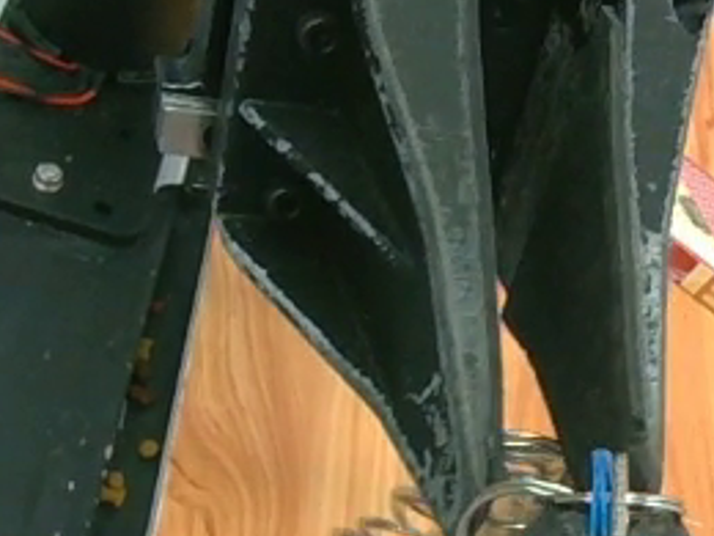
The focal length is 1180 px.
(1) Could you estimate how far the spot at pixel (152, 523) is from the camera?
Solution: approx. 41.5 cm
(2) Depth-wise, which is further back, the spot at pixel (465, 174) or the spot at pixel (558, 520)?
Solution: the spot at pixel (465, 174)
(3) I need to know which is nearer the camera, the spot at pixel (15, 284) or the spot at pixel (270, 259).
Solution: the spot at pixel (270, 259)
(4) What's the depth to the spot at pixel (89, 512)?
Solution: approx. 40.9 cm
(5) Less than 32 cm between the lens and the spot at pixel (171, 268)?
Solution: no
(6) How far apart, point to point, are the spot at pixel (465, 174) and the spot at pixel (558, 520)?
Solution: approx. 5.0 cm
